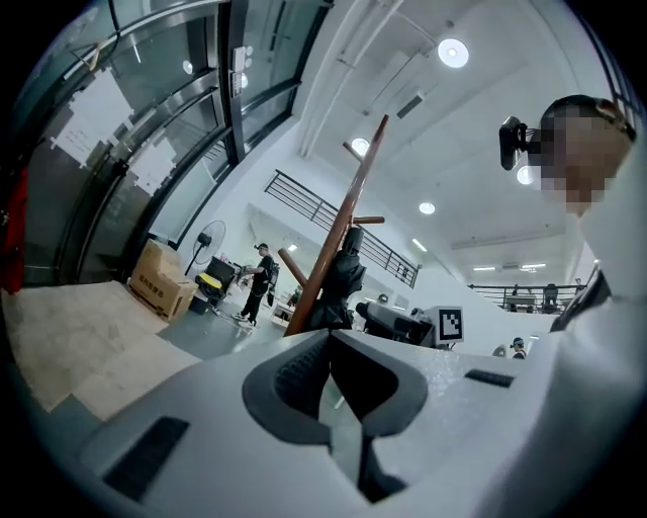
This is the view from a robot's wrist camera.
As seen in the photo, which lies farther from the camera: the spot at pixel [246, 331] or the spot at pixel [432, 277]?
=> the spot at pixel [432, 277]
Estimate how far from the lens the spot at pixel [282, 135] is. Roughly is fine.
=> 269 centimeters
Let me know the depth of the spot at pixel [309, 289]. Roughly is fine.
=> 28 centimeters
